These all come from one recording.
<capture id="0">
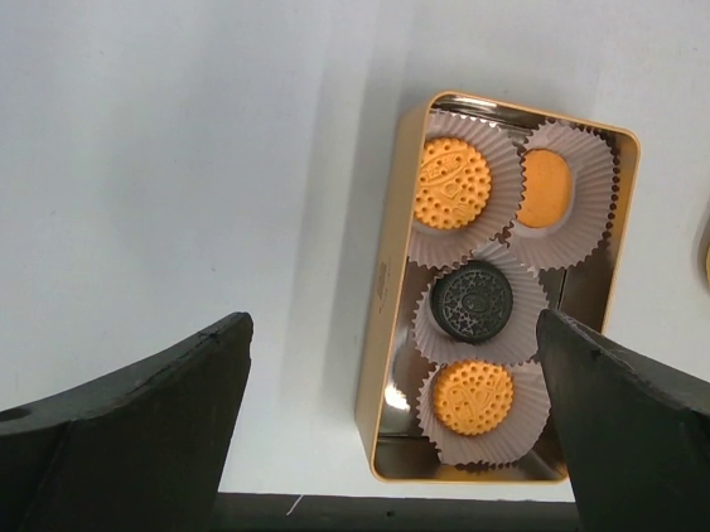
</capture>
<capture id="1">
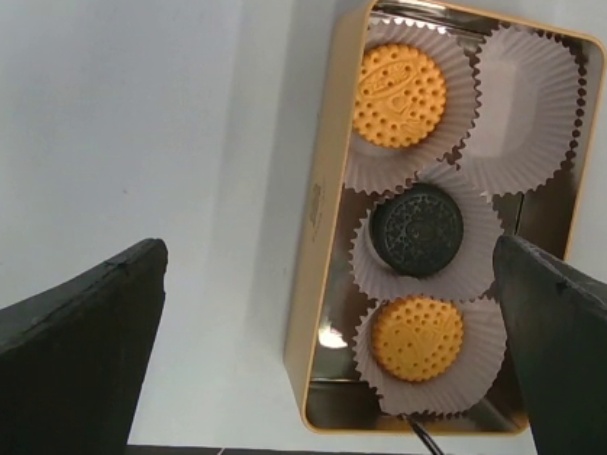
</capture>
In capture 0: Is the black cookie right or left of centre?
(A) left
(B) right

(B)

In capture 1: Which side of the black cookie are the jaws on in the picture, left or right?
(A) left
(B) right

(A)

